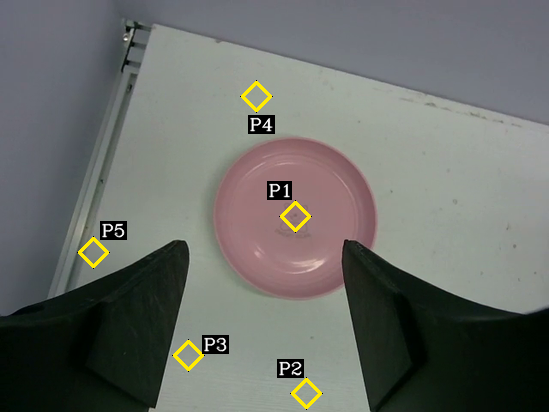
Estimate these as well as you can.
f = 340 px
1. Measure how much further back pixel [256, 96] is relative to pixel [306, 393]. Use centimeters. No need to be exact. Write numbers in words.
six centimetres
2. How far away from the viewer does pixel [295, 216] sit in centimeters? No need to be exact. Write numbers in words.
forty-two centimetres
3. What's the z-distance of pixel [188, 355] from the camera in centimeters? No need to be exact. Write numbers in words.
thirty-eight centimetres
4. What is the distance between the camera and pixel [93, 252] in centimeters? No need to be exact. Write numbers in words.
thirty-nine centimetres
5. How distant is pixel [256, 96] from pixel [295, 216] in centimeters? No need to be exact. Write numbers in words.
seventeen centimetres
